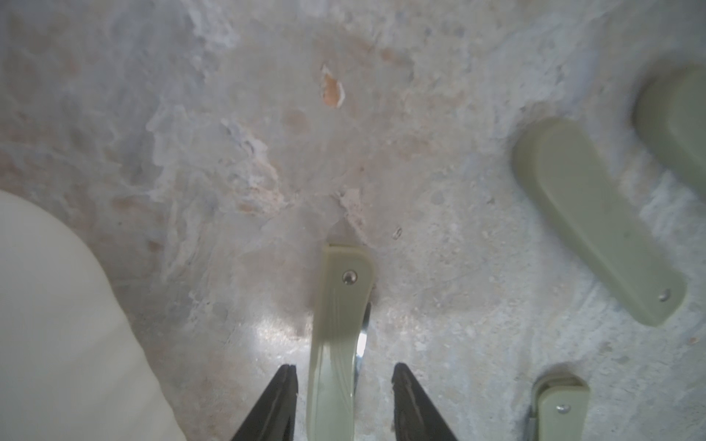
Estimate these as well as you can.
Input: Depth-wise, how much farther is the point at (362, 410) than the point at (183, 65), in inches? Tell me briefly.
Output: Just about 1.6 in.
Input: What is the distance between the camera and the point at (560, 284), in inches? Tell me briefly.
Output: Estimated at 4.3 in.
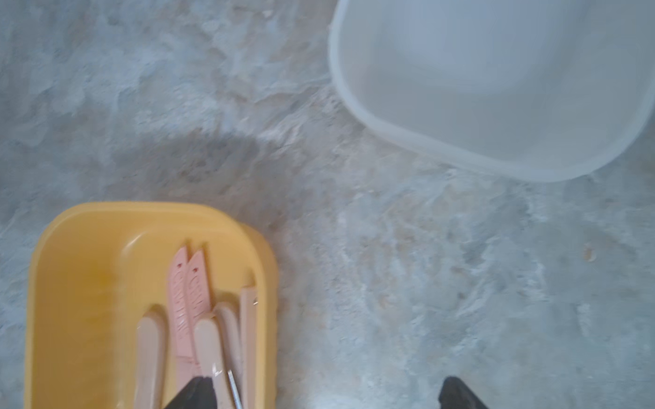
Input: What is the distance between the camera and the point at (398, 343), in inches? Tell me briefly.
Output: Estimated at 9.3 in.
